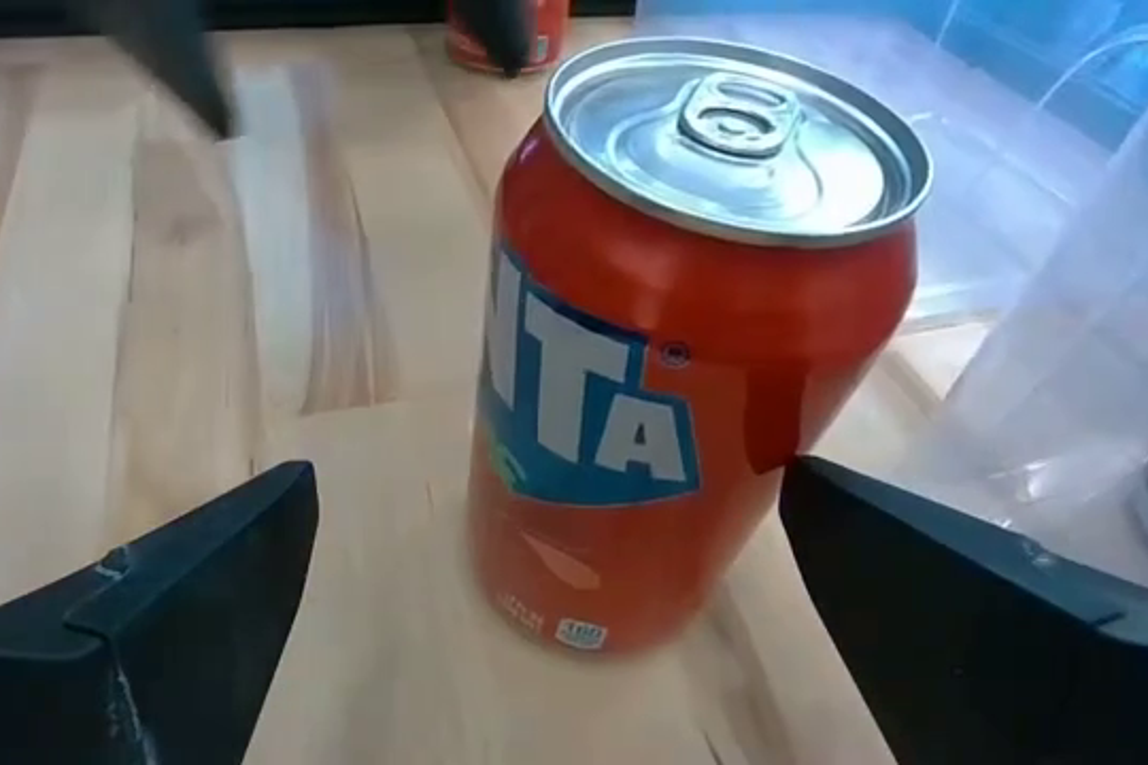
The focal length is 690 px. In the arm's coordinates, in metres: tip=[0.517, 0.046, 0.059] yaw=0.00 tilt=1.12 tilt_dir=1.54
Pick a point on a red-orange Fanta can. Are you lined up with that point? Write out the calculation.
Red-orange Fanta can: at (713, 183)
Where the gripper would land if lowered straight down: (522, 673)
Offset right in the image ≈ 0.015 m
Offset up in the image ≈ 0.021 m
Image right, in the arm's axes = (cos(yaw), sin(yaw)) = (cos(0.00), sin(0.00)) = (1.000, 0.000)
Image up, in the arm's axes = (-sin(yaw), cos(yaw)) = (0.000, 1.000)
Move = offset right × image right + offset up × image up = 0.015 × (1.000, 0.000) + 0.021 × (0.000, 1.000) = (0.015, 0.021) m
Goal = tip + move = (0.517, 0.046) + (0.015, 0.021) = (0.532, 0.067) m
Distance to move = √(0.015² + 0.021²) = 0.026 m
Lined up (within 0.02 m)? 0.026 ≥ 0.02, so no
